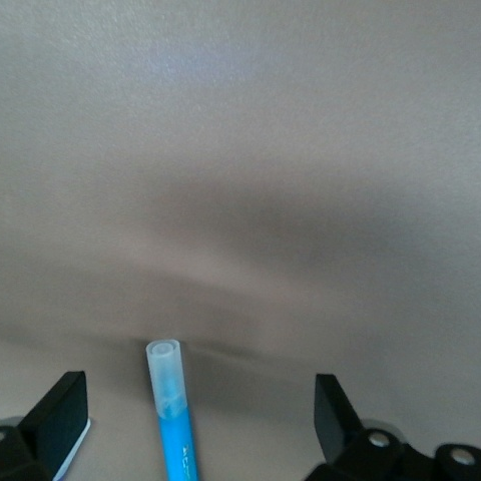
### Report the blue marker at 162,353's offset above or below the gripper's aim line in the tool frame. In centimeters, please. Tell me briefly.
Roughly 0.6 cm up.

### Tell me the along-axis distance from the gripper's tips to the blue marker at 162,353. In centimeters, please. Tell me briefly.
1.9 cm in the pointing direction.

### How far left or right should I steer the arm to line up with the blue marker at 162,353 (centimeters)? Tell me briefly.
About 2.1 cm left.

